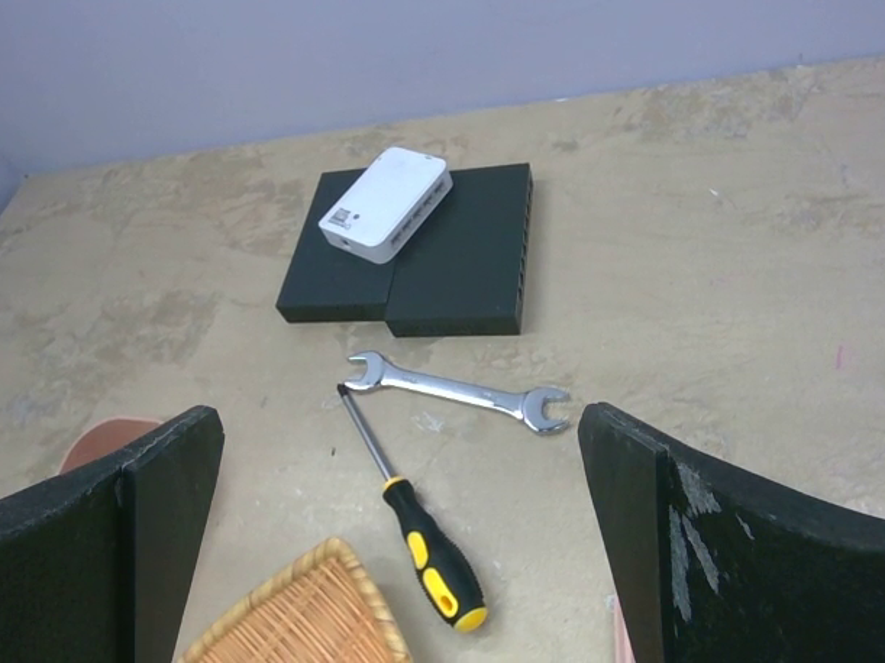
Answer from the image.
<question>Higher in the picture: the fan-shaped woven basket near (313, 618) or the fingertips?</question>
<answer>the fingertips</answer>
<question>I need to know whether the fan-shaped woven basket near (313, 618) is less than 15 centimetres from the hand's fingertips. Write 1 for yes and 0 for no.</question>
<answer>0</answer>
